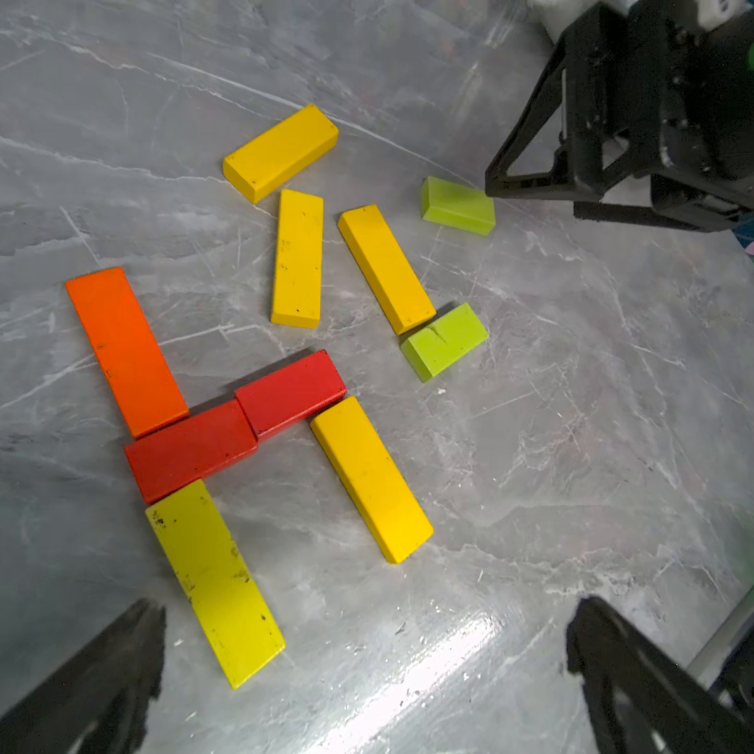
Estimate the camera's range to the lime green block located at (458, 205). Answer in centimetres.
34.1
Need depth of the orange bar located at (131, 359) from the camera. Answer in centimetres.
22.4
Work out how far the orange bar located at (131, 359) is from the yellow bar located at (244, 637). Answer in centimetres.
14.4
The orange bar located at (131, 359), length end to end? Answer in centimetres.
9.0
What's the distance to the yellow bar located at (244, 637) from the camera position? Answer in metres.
0.202
